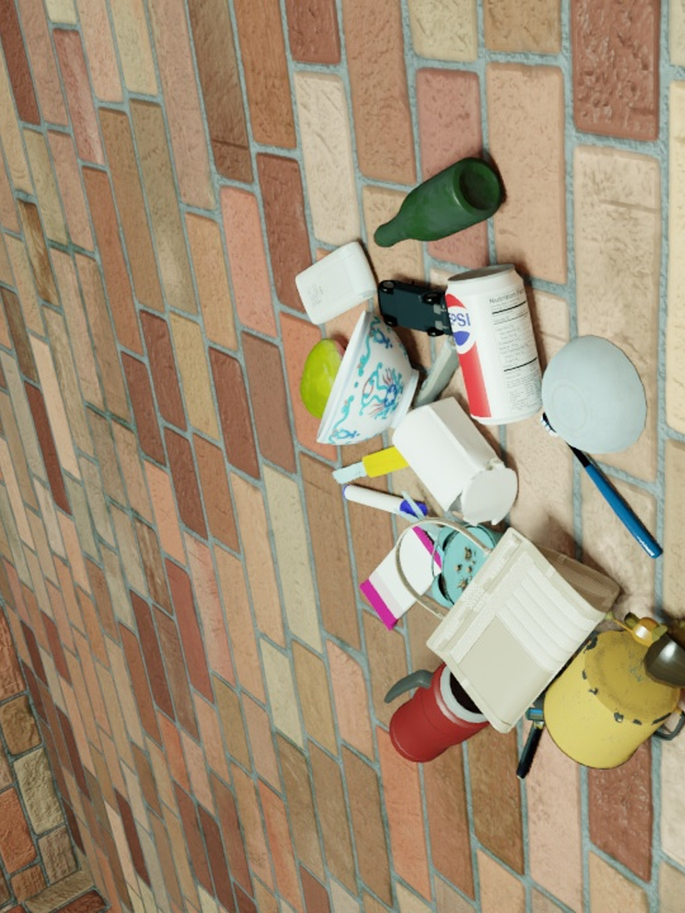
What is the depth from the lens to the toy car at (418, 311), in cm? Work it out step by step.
Edge pixels: (377, 299), (448, 317)
Actual size across the view ≈ 7.2 cm
Apparent size = √((448 − 377)² + (317 − 299)²) = 73 px
Focal length ≈ 1160 px
Distance = focal length × actual size ÷ apparent size = 1160 × 7.2 ÷ 73 = 114.4 cm
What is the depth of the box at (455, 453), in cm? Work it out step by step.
Edge pixels: (413, 409), (502, 520)
Actual size across the view ≈ 14.1 cm
Apparent size = √((502 − 413)² + (520 − 409)²) = 142 px
Distance = focal length × actual size ÷ apparent size = 1160 × 14.1 ÷ 142 = 115.2 cm
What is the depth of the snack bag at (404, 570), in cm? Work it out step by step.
Edge pixels: (433, 540), (373, 610)
Actual size across the view ≈ 10.9 cm
Apparent size = √((433 − 373)² + (610 − 540)²) = 92 px
Distance = focal length × actual size ÷ apparent size = 1160 × 10.9 ÷ 92 = 137.4 cm
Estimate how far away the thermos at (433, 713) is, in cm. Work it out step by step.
Edge pixels: (390, 741), (467, 694)
Actual size across the view ≈ 10.3 cm
Apparent size = √((467 − 390)² + (741 − 694)²) = 90 px
Distance = focal length × actual size ÷ apparent size = 1160 × 10.3 ÷ 90 = 132.8 cm
